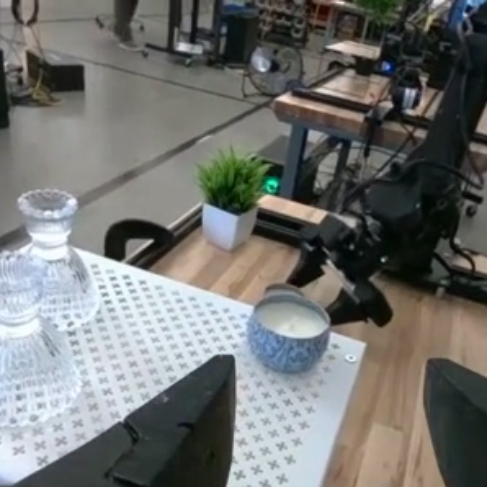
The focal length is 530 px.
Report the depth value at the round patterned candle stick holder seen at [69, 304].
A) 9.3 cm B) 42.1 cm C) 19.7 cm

B) 42.1 cm

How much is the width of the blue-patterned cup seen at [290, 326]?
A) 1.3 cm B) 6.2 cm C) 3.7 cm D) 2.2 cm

B) 6.2 cm

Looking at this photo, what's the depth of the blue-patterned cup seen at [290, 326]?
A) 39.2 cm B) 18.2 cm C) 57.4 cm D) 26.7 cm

A) 39.2 cm

